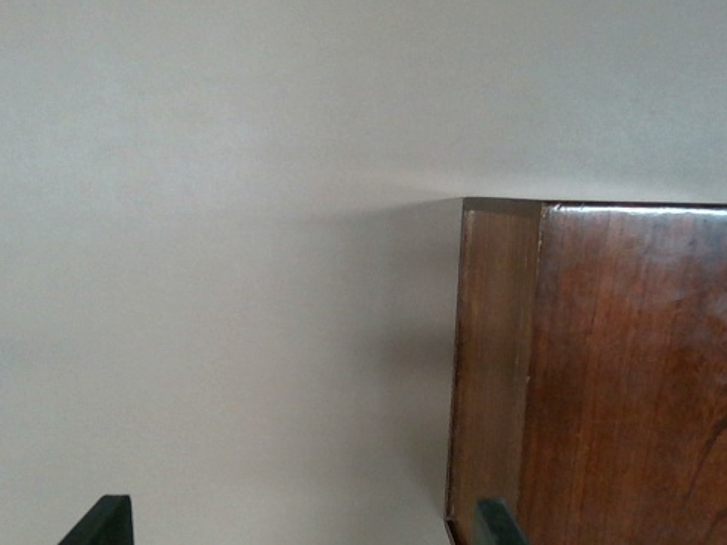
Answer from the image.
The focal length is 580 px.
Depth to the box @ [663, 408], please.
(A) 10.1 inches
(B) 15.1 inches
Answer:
(B) 15.1 inches
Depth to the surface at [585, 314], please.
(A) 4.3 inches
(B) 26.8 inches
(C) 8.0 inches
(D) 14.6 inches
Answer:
(D) 14.6 inches
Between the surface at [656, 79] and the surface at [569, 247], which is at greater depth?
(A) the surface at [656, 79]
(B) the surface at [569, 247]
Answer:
(A) the surface at [656, 79]
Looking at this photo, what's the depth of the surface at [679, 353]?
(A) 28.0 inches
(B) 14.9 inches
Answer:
(B) 14.9 inches
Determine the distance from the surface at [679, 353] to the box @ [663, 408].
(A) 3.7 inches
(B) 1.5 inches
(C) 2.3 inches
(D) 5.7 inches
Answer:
(B) 1.5 inches
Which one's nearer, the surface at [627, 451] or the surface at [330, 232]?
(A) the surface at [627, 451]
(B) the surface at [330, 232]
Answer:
(A) the surface at [627, 451]
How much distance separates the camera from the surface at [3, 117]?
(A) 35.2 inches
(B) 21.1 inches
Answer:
(B) 21.1 inches
